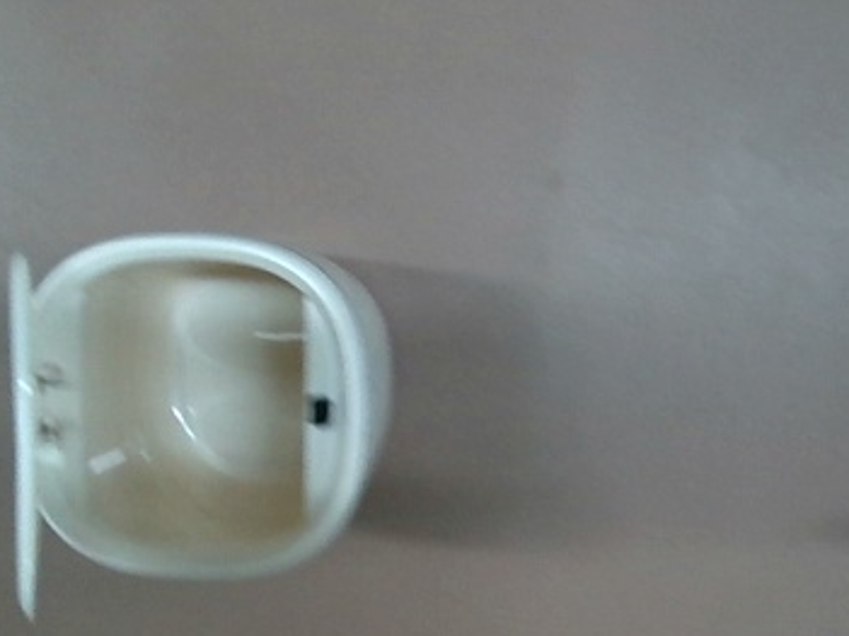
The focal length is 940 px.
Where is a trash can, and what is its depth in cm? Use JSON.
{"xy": [221, 402], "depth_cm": 46.3}
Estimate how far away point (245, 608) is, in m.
0.495
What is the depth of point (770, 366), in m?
0.479
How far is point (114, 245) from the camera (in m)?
0.347
